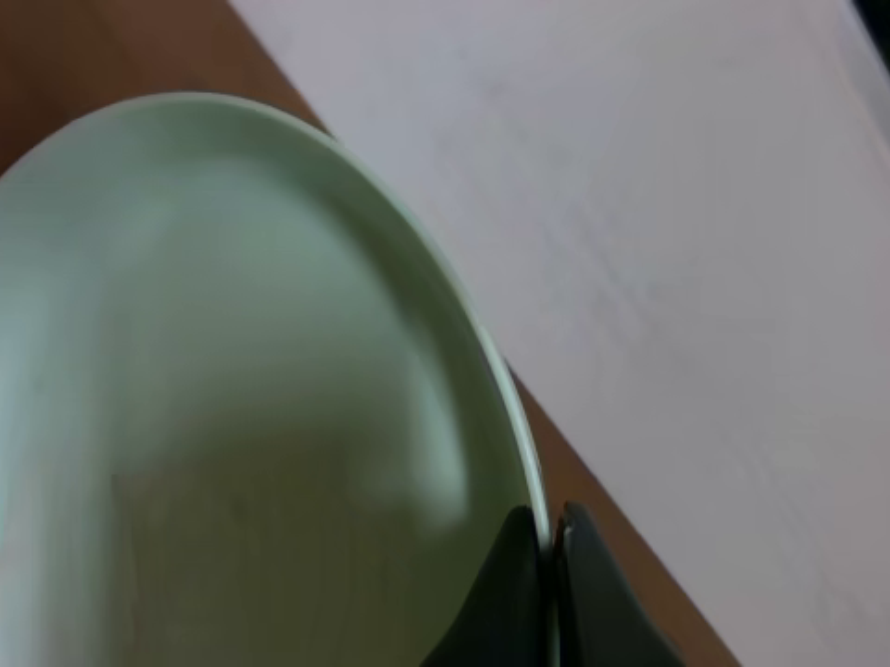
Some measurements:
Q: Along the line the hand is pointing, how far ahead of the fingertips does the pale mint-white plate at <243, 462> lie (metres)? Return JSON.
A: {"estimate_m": 0.034}
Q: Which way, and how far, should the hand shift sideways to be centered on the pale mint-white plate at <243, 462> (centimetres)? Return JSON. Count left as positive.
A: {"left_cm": 6.3}
